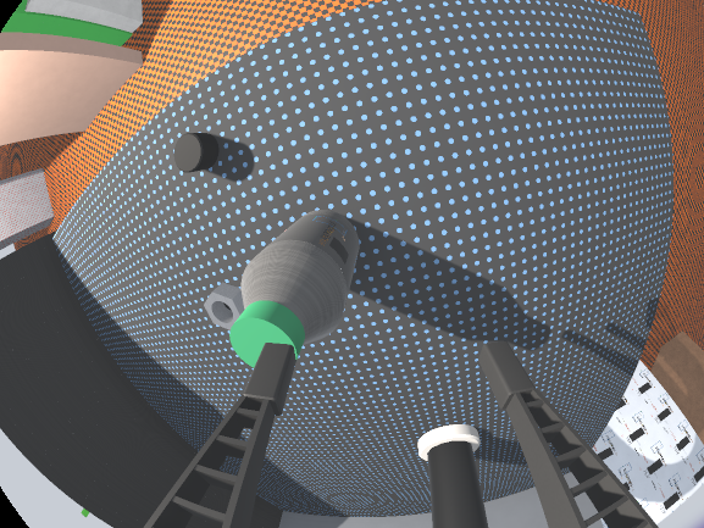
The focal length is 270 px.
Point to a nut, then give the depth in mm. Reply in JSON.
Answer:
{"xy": [221, 310], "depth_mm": 248}

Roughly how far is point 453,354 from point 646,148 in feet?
1.013

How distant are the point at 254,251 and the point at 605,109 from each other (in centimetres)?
35.0

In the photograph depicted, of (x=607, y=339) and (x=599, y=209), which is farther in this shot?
(x=607, y=339)

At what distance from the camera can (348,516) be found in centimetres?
55.1

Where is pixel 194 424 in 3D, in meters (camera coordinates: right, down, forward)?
(-0.308, 0.309, 0.393)

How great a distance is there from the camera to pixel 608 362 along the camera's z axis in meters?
0.239

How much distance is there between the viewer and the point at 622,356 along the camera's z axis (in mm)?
233

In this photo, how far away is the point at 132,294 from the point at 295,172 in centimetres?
28.6

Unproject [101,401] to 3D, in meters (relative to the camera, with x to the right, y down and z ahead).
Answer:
(-0.471, 0.257, 0.299)

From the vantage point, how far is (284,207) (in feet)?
0.682

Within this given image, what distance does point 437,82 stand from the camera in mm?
156

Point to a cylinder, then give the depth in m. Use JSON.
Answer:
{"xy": [195, 151], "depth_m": 0.171}

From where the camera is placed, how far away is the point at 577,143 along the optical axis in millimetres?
153

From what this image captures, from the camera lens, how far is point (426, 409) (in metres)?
0.287

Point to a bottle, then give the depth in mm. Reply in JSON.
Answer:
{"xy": [297, 285], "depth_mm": 116}

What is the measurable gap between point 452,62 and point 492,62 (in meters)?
0.033

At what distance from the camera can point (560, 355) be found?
239 mm

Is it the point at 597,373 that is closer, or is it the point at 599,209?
the point at 599,209

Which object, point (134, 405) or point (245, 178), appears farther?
point (134, 405)
